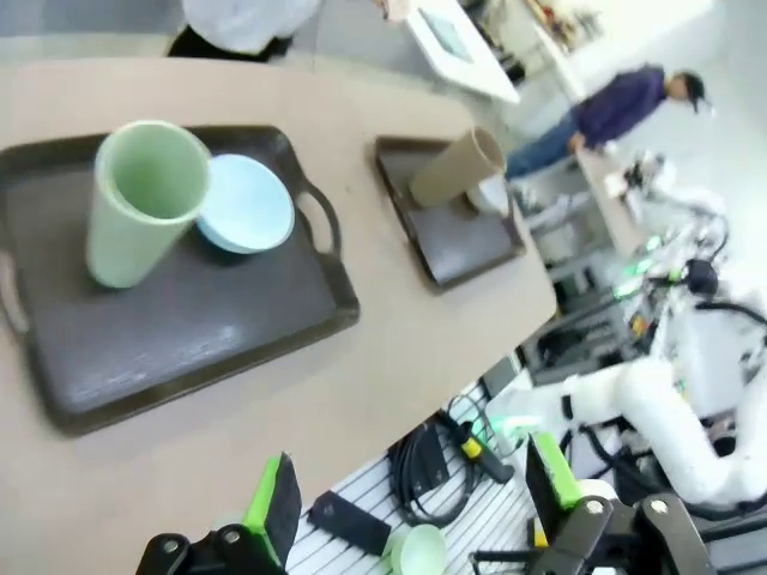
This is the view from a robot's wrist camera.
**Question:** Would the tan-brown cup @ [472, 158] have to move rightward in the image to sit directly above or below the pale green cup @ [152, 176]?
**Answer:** No

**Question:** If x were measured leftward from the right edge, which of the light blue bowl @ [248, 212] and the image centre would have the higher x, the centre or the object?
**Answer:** The object

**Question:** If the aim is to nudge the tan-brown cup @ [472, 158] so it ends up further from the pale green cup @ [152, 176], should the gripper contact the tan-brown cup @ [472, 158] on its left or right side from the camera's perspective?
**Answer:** Left

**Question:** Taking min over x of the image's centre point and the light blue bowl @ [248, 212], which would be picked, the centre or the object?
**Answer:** The object

